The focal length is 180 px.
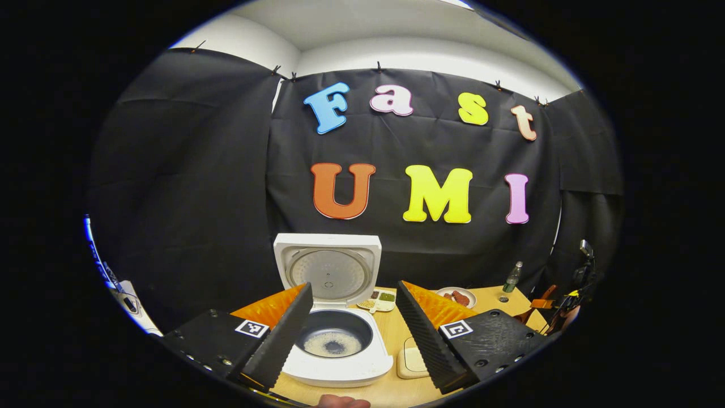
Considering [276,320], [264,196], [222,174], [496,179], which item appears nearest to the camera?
[276,320]

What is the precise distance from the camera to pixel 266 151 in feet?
2.825

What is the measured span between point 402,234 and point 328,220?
0.372 metres

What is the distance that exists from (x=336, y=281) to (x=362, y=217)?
488 millimetres

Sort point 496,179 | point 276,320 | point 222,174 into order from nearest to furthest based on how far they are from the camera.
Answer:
1. point 276,320
2. point 222,174
3. point 496,179

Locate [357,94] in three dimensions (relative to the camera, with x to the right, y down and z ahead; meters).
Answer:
(-0.025, -0.694, 0.823)

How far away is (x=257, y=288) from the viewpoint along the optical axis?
31.42 inches

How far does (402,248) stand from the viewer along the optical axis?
32.73 inches

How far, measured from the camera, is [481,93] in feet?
2.207

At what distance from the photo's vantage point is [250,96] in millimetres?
671

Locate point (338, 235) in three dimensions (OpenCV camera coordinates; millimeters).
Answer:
(-50, 74, 391)

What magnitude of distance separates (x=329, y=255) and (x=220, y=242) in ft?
2.144

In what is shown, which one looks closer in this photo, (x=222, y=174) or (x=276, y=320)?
(x=276, y=320)

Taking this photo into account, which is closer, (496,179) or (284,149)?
(496,179)

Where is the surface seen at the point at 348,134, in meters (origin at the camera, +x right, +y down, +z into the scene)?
(-0.067, -0.415, 0.863)

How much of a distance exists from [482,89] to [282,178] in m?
1.319

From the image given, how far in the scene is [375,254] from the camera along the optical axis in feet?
1.236

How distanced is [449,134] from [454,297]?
0.864m

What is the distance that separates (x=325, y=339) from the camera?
35.5 centimetres

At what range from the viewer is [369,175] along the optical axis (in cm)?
85.6

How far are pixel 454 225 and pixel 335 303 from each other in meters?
0.668

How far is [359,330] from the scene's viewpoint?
370 mm

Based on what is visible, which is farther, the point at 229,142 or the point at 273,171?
the point at 273,171
